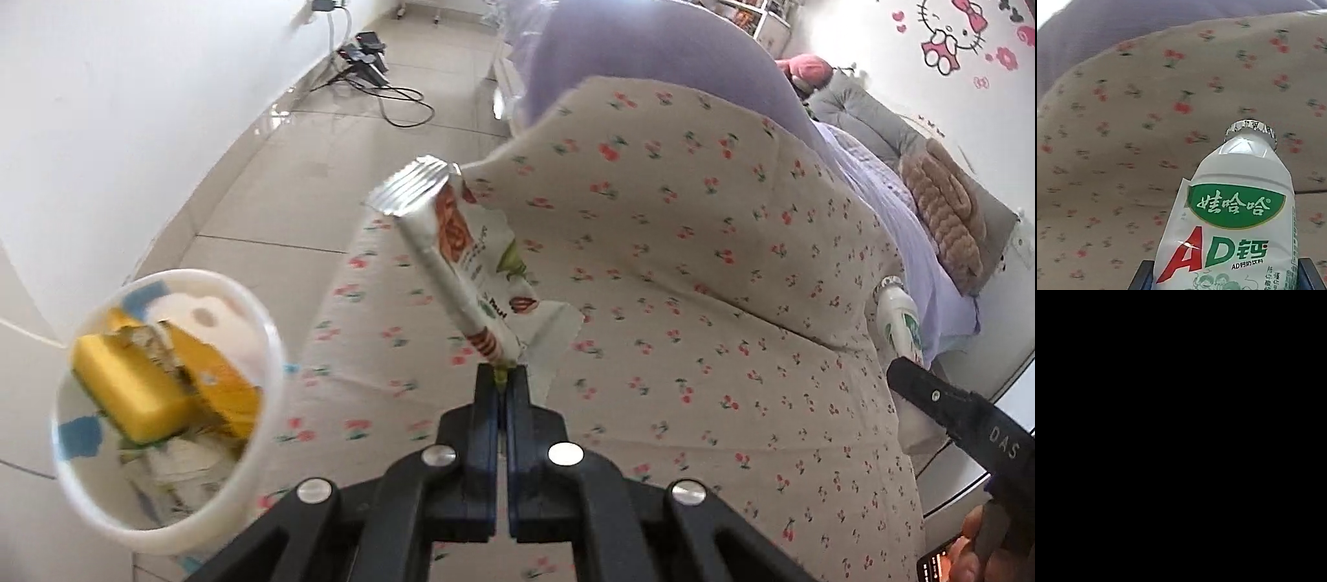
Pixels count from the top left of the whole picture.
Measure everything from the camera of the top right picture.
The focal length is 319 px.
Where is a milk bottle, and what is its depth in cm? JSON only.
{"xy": [1225, 268], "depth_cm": 10.1}
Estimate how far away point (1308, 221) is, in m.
0.262
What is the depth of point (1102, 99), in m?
0.251
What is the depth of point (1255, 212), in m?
0.112
